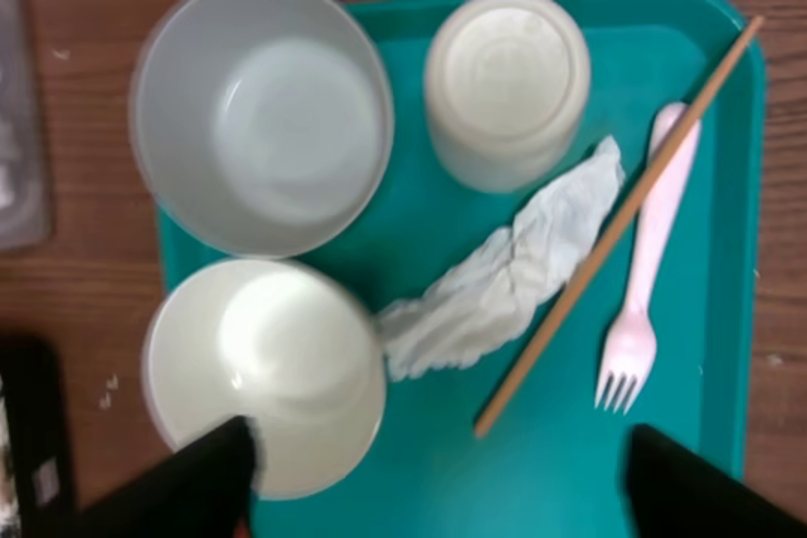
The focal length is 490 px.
Q1. If the robot picked up the white napkin at (446,328) and carried it over to the cup, would it move up or down in the image?
A1. up

Q2. Are my jaws positioned on the right of the cup? Reply YES or NO.
A2. NO

Q3. The round white bowl at (263,118) left of the jaws? Reply YES or NO.
A3. YES

Q4. In the camera image, which side of the hand is the small white bowl at (263,350) on: right or left?
A4. left

Q5. Is the teal tray at (525,483) currently positioned right of the claw? Reply YES or NO.
A5. YES

Q6. Along the horizontal axis of the image, is the small white bowl at (263,350) left or right of the white napkin at (446,328)?
A6. left

